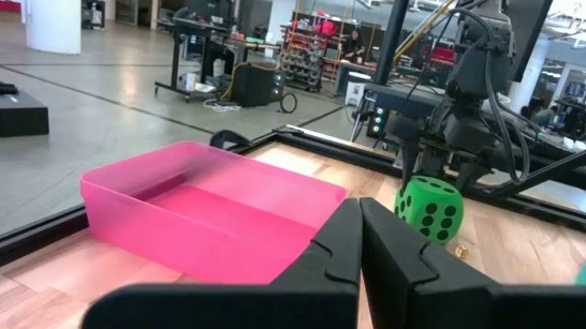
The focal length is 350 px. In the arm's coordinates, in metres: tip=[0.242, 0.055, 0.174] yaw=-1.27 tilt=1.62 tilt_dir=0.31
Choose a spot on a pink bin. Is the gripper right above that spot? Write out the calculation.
Pink bin: at (214, 212)
Going straight down, the gripper lands: below the picture
Error right in the picture ~ -0.127 m
Error up in the picture ~ 0.318 m
Picture right, in the arm's axes = (cos(yaw), sin(yaw)) = (cos(-1.27), sin(-1.27)) = (0.296, -0.955)
Picture up, in the arm's axes = (-sin(yaw), cos(yaw)) = (0.955, 0.296)
Move = error right * picture right + error up * picture up = -0.127 * (0.296, -0.955) + 0.318 * (0.955, 0.296) = (0.266, 0.215) m
Target = tip + move = (0.242, 0.055) + (0.266, 0.215) = (0.508, 0.270) m
Distance to move = sqrt(0.266**2 + 0.215**2) = 0.342 m
Lined up (within 0.02 m)? 0.342 >= 0.02, so no
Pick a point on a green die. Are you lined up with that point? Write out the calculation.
Green die: at (428, 206)
Going straight down, the gripper lands: below the picture
Error right in the picture ~ 0.152 m
Error up in the picture ~ 0.325 m
Picture right, in the arm's axes = (cos(yaw), sin(yaw)) = (cos(-1.27), sin(-1.27)) = (0.296, -0.955)
Picture up, in the arm's axes = (-sin(yaw), cos(yaw)) = (0.955, 0.296)
Move = error right * picture right + error up * picture up = 0.152 * (0.296, -0.955) + 0.325 * (0.955, 0.296) = (0.355, -0.049) m
Target = tip + move = (0.242, 0.055) + (0.355, -0.049) = (0.597, 0.006) m
Distance to move = sqrt(0.355**2 + (-0.049)**2) = 0.358 m
Lined up (within 0.02 m)? 0.358 >= 0.02, so no
